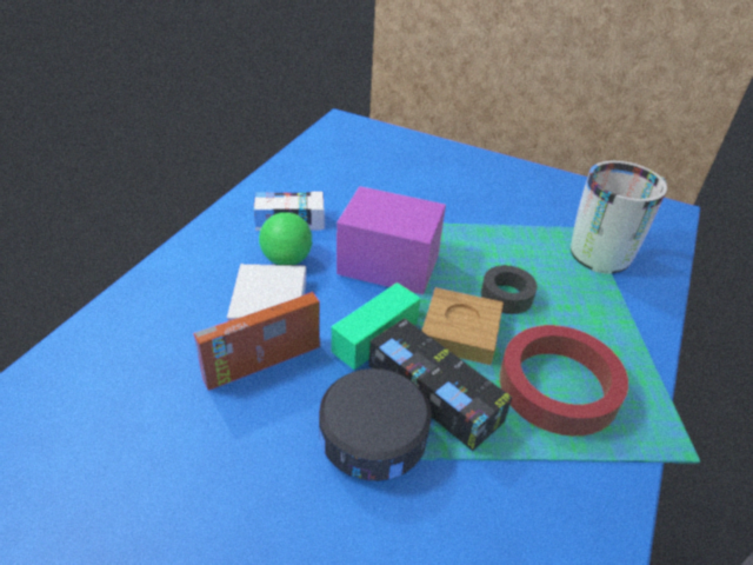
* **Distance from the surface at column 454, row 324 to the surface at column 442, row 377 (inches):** 3.3 in
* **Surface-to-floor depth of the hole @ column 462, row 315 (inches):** 0.2 in
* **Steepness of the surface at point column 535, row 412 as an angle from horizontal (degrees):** 89°
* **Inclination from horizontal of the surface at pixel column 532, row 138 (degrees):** 90°
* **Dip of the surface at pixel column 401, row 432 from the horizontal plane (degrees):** 0°
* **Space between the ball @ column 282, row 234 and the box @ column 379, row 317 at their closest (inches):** 4.0 in
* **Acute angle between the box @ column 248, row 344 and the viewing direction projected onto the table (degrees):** 56°
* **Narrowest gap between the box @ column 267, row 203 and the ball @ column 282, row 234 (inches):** 1.0 in
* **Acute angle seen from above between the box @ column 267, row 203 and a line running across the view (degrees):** 5°
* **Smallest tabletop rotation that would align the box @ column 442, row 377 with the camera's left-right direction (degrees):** 46°
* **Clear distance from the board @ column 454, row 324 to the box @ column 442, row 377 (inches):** 0.3 in
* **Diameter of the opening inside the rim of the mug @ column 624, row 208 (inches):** 2.7 in
